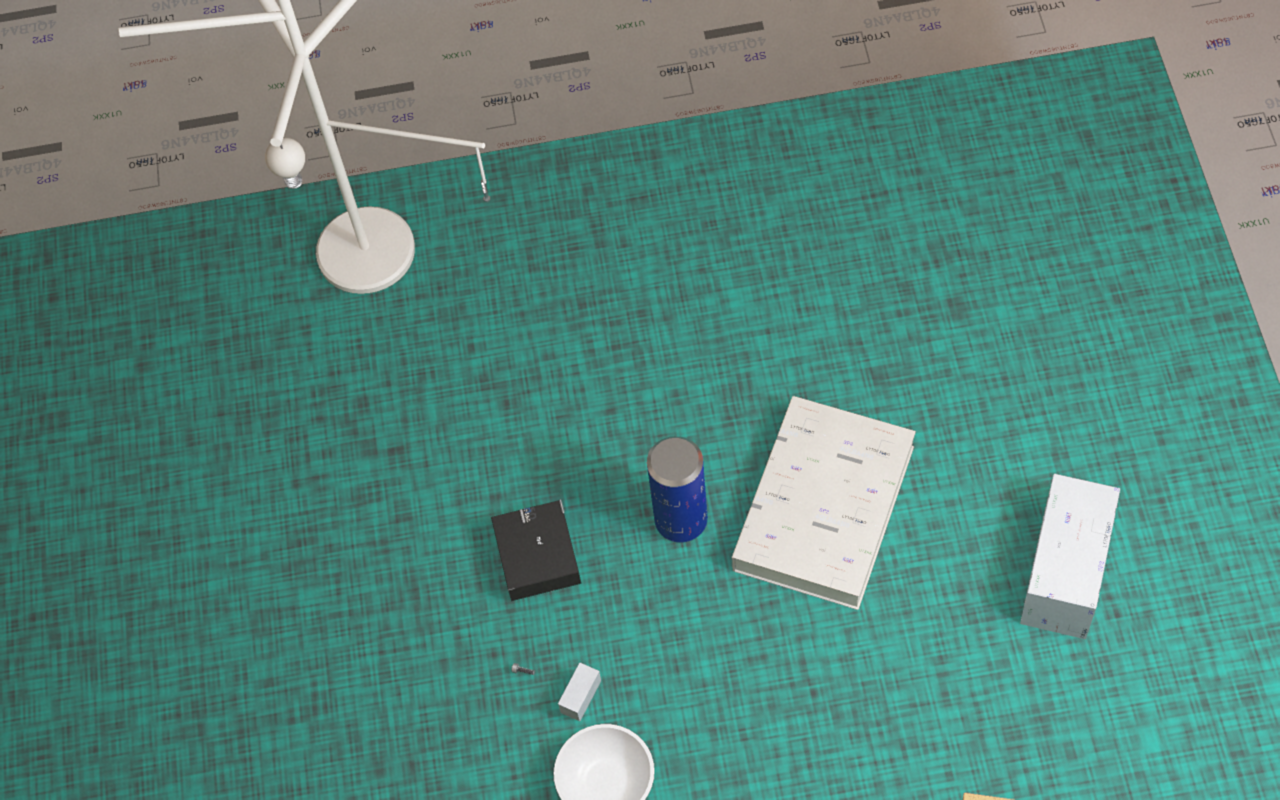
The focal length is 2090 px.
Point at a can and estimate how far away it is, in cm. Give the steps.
Pixel: (677, 489)
Opposite edges: (651, 492), (704, 486)
Apparent size = sqrt((704 - 651)^2 + (492 - 486)^2) = 53 px
Real size: about 5.0 cm
Depth = focal length * real size / apparent size = 2090 * 5.0 / 53 = 197.2 cm
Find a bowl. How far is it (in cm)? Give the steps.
Pixel: (604, 765)
Opposite edges: (556, 762), (652, 762)
Apparent size = 652 - 556 = 96 px
Real size: about 8.9 cm
Depth = focal length * real size / apparent size = 2090 * 8.9 / 96 = 193.8 cm
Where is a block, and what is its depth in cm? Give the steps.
Pixel: (579, 692)
Opposite edges: (567, 715), (592, 668)
Apparent size = sqrt((592 - 567)^2 + (715 - 668)^2) = 53 px
Real size: about 5.0 cm
Depth = focal length * real size / apparent size = 2090 * 5.0 / 53 = 197.2 cm
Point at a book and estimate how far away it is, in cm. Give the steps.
Pixel: (824, 502)
Opposite edges: (793, 589), (853, 414)
Apparent size = sqrt((853 - 793)^2 + (589 - 414)^2) = 185 px
Real size: about 19.0 cm
Depth = focal length * real size / apparent size = 2090 * 19.0 / 185 = 214.6 cm
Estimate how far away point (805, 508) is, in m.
2.042
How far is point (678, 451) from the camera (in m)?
1.967
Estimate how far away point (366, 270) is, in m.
2.229
